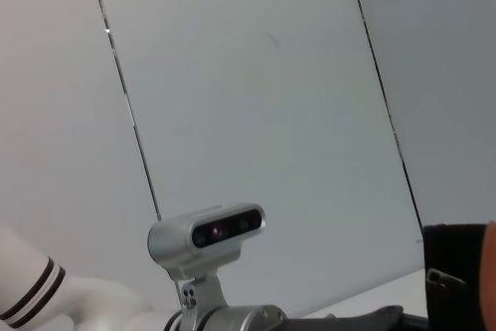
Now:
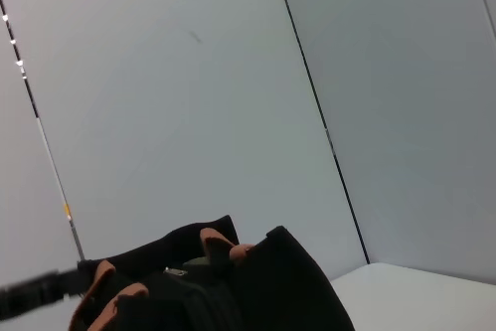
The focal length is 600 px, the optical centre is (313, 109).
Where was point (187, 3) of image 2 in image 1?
[267, 8]
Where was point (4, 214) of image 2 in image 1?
[98, 198]
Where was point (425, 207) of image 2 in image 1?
[493, 213]
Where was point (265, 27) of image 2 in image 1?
[339, 32]
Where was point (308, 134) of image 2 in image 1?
[377, 137]
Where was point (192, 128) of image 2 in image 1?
[267, 127]
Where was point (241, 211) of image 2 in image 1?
[310, 207]
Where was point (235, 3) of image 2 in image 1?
[311, 8]
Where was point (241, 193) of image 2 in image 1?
[311, 190]
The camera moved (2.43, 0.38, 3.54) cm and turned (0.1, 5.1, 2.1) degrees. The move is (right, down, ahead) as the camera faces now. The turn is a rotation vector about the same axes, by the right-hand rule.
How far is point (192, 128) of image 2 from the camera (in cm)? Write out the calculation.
Same point in image 1: (267, 127)
Lens distortion: small
With the camera's turn undone = (267, 127) rotated by (-0.1, -5.1, -2.1) degrees = (213, 131)
Disparity in x = 213 - 192 = 21 px
Pixels from centre = 213 - 313 = -100 px
Depth = (focal length * move right - pixels from centre * move ahead) / disparity = (600 * 2.43 - (-100) * 3.54) / 21 = (1458 - (-354)) / 21 = 1812 / 21 = 86.3 cm
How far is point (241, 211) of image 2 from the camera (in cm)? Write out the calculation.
Same point in image 1: (310, 207)
Lens distortion: small
With the camera's turn undone = (310, 207) rotated by (-0.1, -5.1, -2.1) degrees = (260, 210)
Disparity in x = 260 - 241 = 19 px
Pixels from centre = 260 - 313 = -53 px
Depth = (focal length * move right - pixels from centre * move ahead) / disparity = (600 * 2.43 - (-53) * 3.54) / 19 = (1458 - (-187.62)) / 19 = 1645.62 / 19 = 86.6 cm
